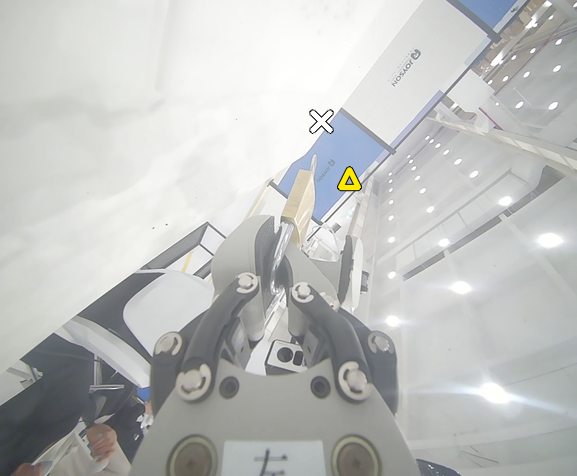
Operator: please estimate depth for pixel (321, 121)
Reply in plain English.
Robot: It's 526mm away.
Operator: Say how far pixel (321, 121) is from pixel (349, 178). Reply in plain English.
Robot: Around 2989mm, point to point.
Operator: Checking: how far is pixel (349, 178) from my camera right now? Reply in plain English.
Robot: I'd estimate 3281mm.
